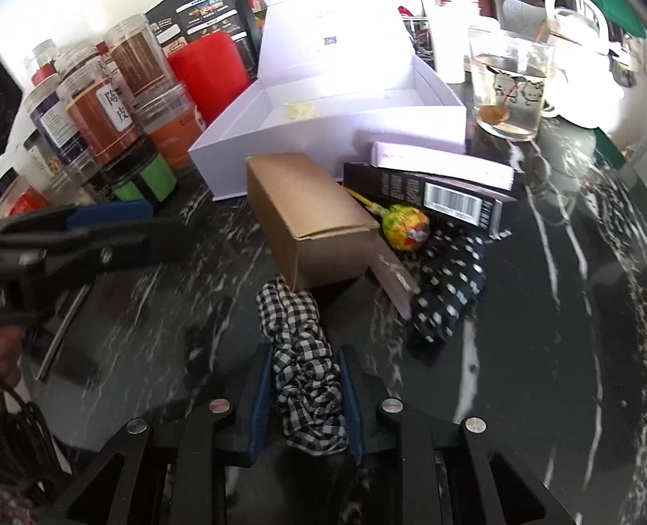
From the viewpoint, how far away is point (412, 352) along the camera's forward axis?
125 mm

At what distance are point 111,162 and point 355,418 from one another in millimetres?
319

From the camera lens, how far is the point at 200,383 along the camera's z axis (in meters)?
0.137

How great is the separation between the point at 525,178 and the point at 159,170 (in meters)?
0.358

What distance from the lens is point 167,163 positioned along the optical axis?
278 mm

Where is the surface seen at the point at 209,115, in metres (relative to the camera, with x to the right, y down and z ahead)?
(-0.149, -0.201, 0.319)

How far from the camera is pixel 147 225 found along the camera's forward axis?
0.300ft

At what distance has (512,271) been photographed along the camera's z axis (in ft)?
0.446

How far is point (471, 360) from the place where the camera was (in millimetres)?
114

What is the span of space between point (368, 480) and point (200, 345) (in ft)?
0.399

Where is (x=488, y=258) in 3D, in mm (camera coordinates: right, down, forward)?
(98, -3, 145)

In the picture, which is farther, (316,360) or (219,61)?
(219,61)

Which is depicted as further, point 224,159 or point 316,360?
point 224,159

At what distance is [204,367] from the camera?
0.470 feet

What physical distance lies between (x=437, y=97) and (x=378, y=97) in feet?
0.380

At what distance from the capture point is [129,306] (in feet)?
0.627

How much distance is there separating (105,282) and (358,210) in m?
0.257

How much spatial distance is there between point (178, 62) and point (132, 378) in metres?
0.359

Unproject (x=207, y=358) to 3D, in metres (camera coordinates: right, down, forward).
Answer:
(-0.068, 0.056, 0.147)

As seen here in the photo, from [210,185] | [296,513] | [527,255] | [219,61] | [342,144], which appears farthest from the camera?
[219,61]

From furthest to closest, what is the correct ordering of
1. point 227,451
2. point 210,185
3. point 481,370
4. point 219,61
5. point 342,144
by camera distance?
point 219,61
point 210,185
point 342,144
point 481,370
point 227,451

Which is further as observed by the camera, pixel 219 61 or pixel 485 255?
pixel 219 61

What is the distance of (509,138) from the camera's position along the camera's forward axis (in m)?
0.212
